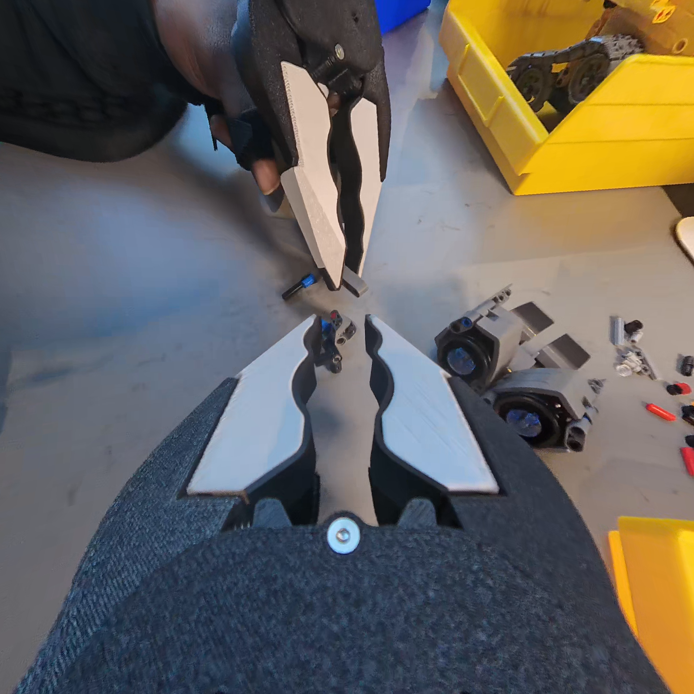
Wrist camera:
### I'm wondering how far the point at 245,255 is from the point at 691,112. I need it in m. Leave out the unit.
0.333

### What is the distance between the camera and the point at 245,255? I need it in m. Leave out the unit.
0.206

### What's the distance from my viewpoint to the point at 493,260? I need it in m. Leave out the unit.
0.229

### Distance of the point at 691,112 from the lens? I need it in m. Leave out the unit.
0.207

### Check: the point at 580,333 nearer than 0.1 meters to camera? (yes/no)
No

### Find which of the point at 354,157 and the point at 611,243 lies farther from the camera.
point at 611,243

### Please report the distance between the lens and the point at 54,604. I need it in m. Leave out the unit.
0.125

